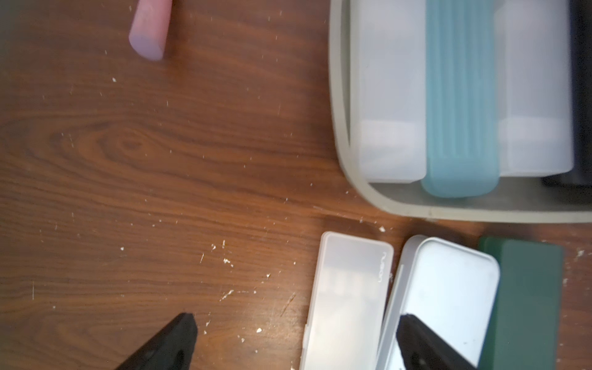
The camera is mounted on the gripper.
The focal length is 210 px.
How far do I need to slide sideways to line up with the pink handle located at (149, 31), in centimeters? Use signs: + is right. -13.0
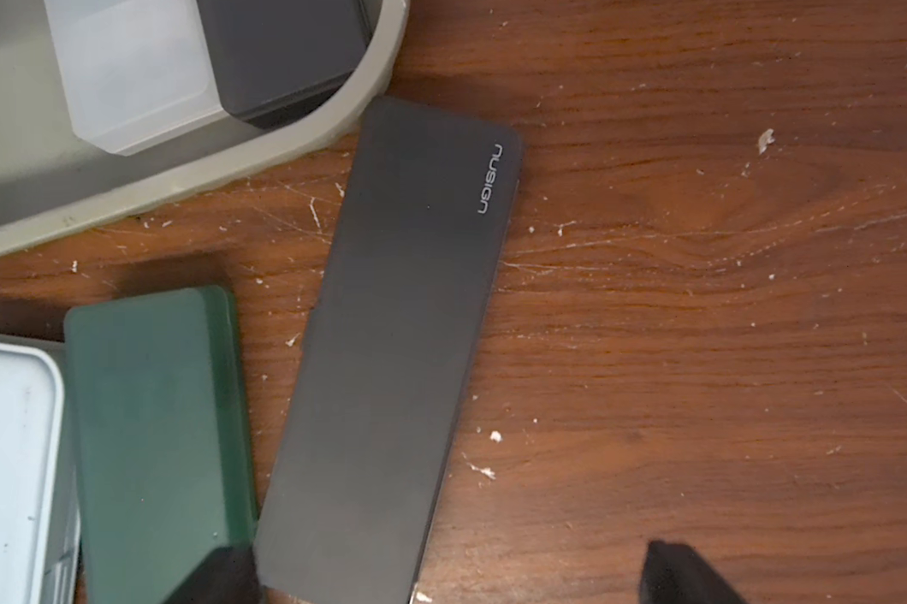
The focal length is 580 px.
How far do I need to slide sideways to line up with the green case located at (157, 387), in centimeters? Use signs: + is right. -11.6
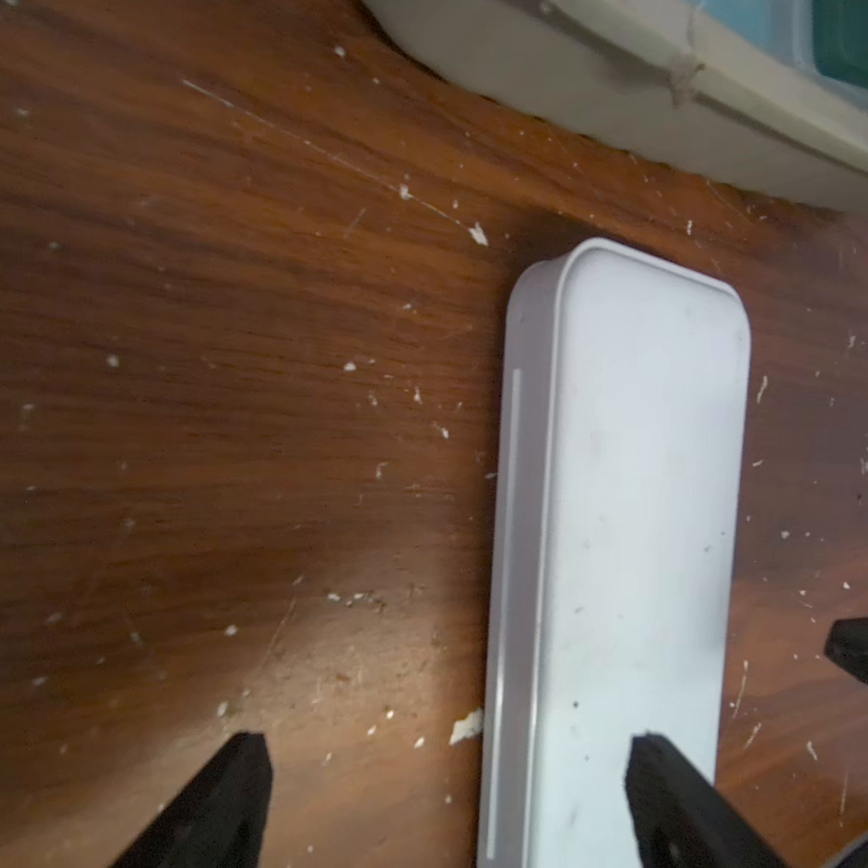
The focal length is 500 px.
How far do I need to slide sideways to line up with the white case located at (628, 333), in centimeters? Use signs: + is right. 5.0
